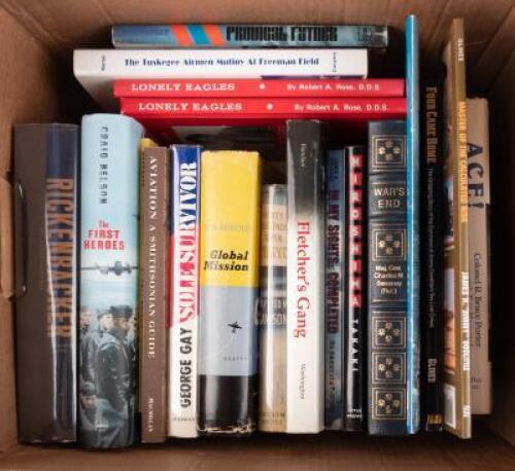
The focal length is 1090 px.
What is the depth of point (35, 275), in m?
0.81
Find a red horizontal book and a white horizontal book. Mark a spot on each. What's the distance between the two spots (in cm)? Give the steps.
Red horizontal book: at (256, 88), depth ≈ 84.2 cm
White horizontal book: at (209, 65), depth ≈ 84.2 cm
Offset in the image plane ≈ 4.1 cm
Depth offset = 84.2 - 84.2 = 0.0 cm
Total distance = sqrt(offset in the image plane^2 + depth offset^2) = sqrt(4.1^2 + 0.0^2) = 4.1 cm
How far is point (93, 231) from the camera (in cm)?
81.1
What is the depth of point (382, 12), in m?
0.82
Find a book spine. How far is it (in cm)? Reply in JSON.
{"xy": [456, 244], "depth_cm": 77.7}
